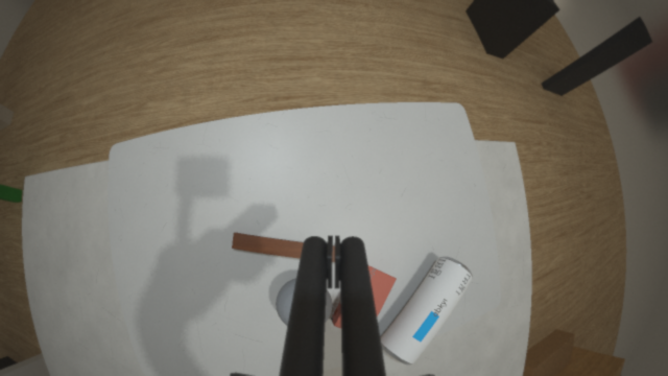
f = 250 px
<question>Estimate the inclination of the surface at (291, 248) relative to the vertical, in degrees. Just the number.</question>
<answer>90</answer>
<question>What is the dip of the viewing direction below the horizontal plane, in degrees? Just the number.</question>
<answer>76</answer>
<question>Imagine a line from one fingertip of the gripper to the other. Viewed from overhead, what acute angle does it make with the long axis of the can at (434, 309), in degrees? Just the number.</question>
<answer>52</answer>
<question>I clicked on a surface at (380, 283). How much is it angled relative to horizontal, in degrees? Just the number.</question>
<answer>0</answer>
